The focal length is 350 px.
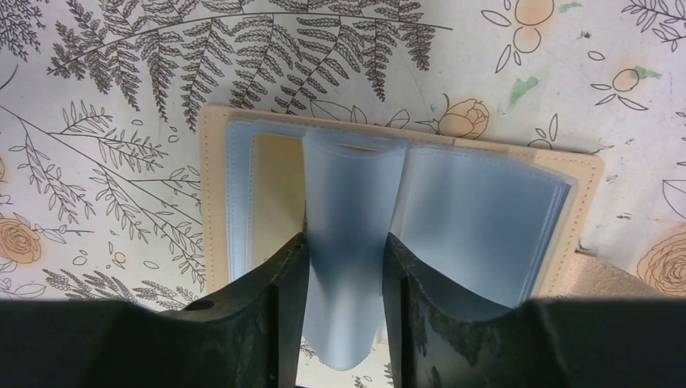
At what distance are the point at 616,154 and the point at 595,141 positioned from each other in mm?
10

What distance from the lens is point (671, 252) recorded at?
0.145 m

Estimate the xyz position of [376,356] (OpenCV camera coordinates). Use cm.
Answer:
(1.6, 8.2, 18.0)

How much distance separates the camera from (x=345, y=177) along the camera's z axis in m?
0.113

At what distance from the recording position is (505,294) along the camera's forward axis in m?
0.147

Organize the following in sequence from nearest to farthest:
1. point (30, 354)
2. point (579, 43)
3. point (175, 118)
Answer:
point (30, 354) < point (579, 43) < point (175, 118)

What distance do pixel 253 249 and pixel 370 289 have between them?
0.059 meters

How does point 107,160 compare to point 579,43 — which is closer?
point 579,43

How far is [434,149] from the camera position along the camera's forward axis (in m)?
0.137

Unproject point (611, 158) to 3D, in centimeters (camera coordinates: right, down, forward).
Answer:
(10.3, -1.5, 13.5)

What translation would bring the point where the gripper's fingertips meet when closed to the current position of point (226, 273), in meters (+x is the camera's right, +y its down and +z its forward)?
(-0.058, 0.019, 0.023)

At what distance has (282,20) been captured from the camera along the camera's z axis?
130 mm

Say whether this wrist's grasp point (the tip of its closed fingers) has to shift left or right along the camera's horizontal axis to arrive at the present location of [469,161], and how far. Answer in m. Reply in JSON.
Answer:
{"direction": "right", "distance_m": 0.048}

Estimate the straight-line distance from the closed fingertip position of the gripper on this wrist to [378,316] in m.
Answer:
0.036

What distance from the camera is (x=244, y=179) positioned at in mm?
149

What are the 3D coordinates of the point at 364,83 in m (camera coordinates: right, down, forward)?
(0.007, -0.044, 0.135)

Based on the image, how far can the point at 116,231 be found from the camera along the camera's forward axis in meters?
0.170

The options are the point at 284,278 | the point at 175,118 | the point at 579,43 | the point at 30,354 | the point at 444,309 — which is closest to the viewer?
the point at 30,354

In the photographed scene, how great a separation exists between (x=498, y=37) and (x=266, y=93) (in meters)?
0.089

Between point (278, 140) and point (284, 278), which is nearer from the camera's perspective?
point (284, 278)

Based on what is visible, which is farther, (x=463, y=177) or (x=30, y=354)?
(x=463, y=177)

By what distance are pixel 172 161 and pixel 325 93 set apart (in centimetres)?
7.5

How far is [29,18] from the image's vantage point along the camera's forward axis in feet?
0.457

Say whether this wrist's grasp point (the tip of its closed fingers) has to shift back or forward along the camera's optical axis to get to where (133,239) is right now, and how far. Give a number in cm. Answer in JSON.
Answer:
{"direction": "forward", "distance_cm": 2.2}

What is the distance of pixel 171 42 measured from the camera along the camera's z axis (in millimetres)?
137

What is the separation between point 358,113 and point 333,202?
4.2cm

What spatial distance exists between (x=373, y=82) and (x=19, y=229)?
19.1cm
